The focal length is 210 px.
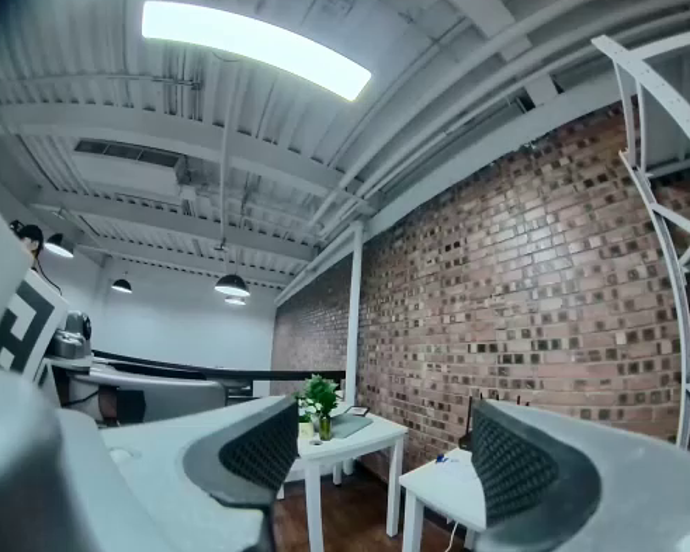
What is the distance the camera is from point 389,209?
2076mm

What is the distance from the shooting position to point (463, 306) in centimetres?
111.8

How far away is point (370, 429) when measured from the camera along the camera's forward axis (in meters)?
0.985

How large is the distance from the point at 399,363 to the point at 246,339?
507.0 cm

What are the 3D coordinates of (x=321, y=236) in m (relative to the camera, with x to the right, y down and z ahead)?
(-0.310, -0.505, 2.744)

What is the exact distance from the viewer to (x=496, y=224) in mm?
1020

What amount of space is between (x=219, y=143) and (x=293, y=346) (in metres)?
3.652

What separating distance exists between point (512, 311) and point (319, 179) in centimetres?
195.8

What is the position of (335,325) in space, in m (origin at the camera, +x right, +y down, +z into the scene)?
(-0.133, 0.622, 2.660)

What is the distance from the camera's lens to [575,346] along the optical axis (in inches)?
21.04

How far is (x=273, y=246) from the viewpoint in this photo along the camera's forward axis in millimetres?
3601

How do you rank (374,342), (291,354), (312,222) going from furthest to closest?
(291,354) > (312,222) > (374,342)

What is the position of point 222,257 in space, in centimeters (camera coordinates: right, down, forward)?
(-285.4, -45.3, 476.9)

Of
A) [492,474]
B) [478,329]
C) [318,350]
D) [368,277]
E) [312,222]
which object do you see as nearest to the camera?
[492,474]

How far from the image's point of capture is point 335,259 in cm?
308.6

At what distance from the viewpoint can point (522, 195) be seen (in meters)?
0.896

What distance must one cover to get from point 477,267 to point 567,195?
625mm

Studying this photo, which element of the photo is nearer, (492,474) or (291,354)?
(492,474)

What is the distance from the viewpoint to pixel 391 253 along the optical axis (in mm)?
1895

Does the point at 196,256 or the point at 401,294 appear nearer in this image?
the point at 401,294

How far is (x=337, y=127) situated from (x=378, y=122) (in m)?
0.363

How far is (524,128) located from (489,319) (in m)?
1.223

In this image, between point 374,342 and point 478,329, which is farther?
point 374,342
